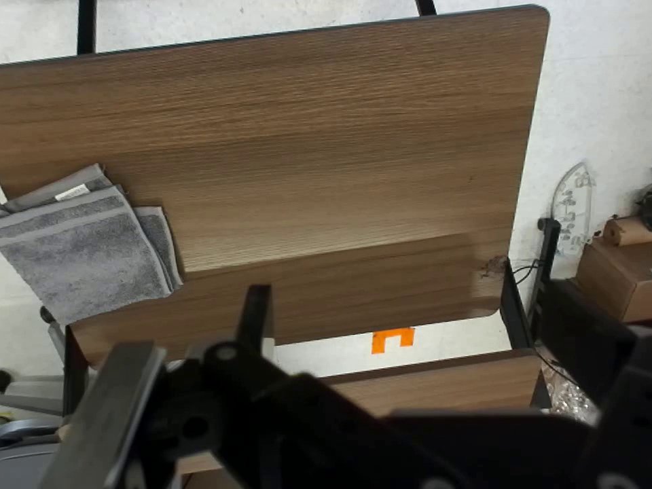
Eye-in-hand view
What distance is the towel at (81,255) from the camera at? The distance from the camera to the towel at (81,255) comes out to 0.585 m.
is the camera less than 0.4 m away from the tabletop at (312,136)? No.
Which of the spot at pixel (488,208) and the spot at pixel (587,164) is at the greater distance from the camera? Of the spot at pixel (488,208) and the spot at pixel (587,164), the one farther from the camera is the spot at pixel (587,164).
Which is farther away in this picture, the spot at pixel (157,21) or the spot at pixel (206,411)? For the spot at pixel (157,21) versus the spot at pixel (206,411), the deeper object is the spot at pixel (157,21).
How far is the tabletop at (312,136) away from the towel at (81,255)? Taking depth into account, the tabletop at (312,136) and the towel at (81,255) are 0.303 m apart.
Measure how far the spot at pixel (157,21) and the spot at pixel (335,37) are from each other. The straight-line distance between the spot at pixel (157,21) and the spot at pixel (335,37) is 0.679 m.
